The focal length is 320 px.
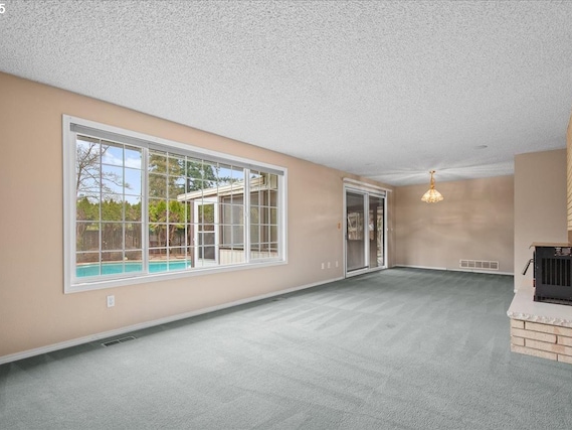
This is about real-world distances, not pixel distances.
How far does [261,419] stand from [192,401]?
53 cm

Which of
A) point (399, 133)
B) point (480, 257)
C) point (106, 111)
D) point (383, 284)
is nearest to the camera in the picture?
point (106, 111)

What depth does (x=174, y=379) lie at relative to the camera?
2469 millimetres

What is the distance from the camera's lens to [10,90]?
279cm

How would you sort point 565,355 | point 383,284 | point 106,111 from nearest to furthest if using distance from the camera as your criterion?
point 565,355 < point 106,111 < point 383,284

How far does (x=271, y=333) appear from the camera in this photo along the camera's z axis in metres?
3.51

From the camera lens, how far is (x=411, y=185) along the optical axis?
9647 mm

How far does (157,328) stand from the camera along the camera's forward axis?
3657mm

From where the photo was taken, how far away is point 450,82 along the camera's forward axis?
300cm

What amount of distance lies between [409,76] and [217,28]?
1730 millimetres

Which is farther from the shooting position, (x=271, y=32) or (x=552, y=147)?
(x=552, y=147)

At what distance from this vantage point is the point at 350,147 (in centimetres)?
534

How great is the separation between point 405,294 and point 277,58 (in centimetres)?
461

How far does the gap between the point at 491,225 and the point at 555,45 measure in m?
6.93

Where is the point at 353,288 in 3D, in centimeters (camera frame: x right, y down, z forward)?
(131, 143, 620)

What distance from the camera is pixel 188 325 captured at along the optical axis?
3778mm

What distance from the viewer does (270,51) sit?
2.46 meters

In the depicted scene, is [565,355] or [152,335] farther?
[152,335]

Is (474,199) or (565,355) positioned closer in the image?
(565,355)

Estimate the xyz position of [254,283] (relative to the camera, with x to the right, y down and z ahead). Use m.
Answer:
(-0.51, 1.11, 5.13)

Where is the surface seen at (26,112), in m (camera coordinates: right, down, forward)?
(-2.39, -0.94, 2.88)

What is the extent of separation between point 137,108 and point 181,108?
1.67ft

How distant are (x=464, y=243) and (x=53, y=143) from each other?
30.2ft
